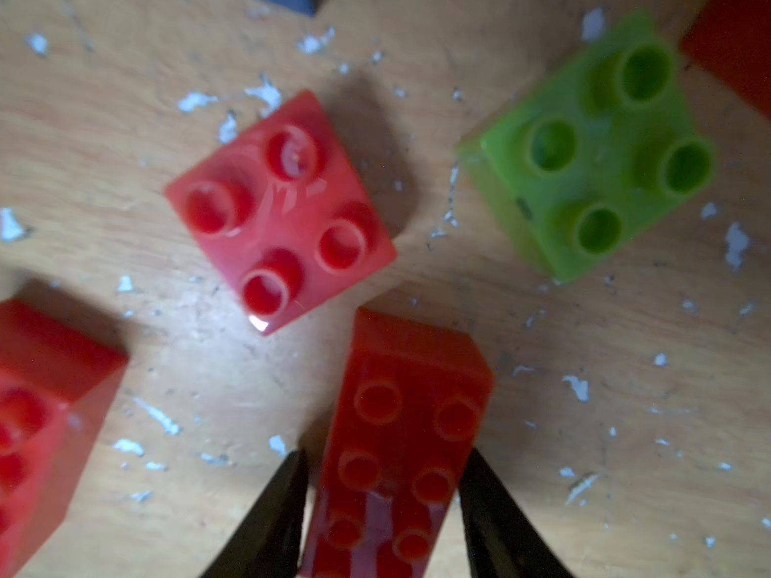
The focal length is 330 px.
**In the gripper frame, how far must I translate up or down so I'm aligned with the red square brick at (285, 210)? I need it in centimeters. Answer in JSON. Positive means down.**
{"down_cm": -7}

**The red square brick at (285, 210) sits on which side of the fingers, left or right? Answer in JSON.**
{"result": "left"}

